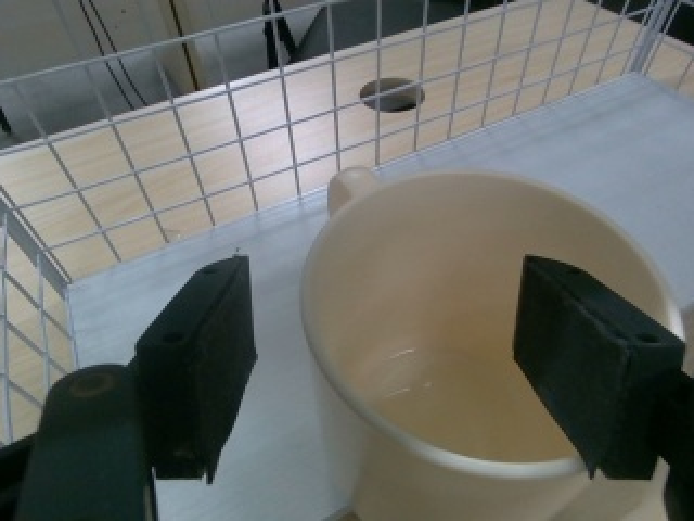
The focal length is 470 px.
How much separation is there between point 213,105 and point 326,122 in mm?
94

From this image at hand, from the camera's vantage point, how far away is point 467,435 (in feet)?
0.57

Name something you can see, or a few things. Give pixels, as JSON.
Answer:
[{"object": "cream cup", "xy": [421, 261]}]

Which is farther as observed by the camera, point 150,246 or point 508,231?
point 150,246

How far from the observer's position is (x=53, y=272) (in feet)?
0.76

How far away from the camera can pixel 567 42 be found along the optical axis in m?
0.40

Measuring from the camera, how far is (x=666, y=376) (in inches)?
2.60

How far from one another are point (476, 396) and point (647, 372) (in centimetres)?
12.3

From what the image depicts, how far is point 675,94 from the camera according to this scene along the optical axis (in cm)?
32.5

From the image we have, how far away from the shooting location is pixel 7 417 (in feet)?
0.44

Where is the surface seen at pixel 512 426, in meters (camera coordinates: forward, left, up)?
(0.171, -0.060, -0.060)

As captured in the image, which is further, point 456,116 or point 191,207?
point 456,116

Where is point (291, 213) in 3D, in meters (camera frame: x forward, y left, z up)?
(0.262, 0.031, 0.026)

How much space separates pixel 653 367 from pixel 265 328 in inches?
6.62

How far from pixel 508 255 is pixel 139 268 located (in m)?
0.18

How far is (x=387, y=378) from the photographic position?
7.32 inches

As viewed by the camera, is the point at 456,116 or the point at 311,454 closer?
the point at 311,454

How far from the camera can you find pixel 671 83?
1.154 feet
